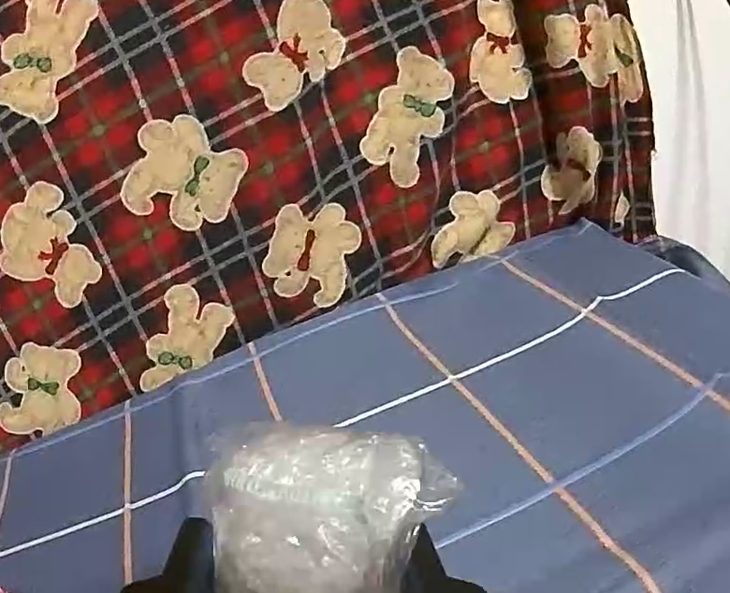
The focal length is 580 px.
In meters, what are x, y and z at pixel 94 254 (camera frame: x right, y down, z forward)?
(-0.162, -0.029, 0.321)

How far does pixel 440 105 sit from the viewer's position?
0.365 metres

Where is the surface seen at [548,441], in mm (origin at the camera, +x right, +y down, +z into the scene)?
(80, 60, 234)

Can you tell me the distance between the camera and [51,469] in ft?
0.980

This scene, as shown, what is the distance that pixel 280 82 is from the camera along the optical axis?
0.322 metres

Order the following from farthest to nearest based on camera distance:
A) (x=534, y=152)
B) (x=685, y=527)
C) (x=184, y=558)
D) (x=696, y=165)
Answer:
(x=696, y=165), (x=534, y=152), (x=685, y=527), (x=184, y=558)

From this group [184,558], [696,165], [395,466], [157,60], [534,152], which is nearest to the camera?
[184,558]

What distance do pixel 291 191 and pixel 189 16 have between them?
4.92 inches

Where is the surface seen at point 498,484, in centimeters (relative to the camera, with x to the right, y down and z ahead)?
(5.5, 7.4, 22.0)

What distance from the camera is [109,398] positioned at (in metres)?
0.355

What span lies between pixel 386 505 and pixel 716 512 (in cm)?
14.8

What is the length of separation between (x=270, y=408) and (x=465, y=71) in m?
0.251

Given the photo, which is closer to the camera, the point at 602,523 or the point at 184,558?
the point at 184,558

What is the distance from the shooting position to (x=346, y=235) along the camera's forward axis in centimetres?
37.5

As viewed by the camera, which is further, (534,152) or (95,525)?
(534,152)

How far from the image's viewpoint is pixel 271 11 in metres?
0.304

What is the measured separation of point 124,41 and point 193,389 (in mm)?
215

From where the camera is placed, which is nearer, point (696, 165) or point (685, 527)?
point (685, 527)

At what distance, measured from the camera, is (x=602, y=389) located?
0.254m

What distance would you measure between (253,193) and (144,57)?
0.106 m

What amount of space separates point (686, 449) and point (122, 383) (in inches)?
13.05

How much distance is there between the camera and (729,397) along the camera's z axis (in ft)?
0.730

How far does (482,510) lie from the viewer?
210 mm
